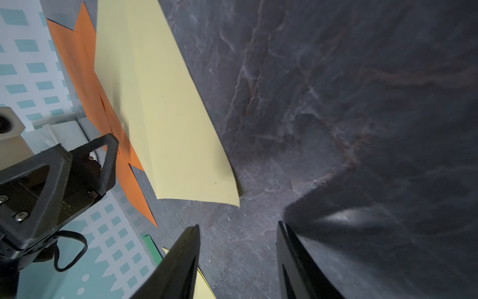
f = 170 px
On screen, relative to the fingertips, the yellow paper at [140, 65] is higher.
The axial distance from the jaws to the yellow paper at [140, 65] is 9.3 cm.
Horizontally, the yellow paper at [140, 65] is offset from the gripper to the left.
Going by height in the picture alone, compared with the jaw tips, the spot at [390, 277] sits lower.
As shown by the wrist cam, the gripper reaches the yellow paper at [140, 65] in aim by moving up.
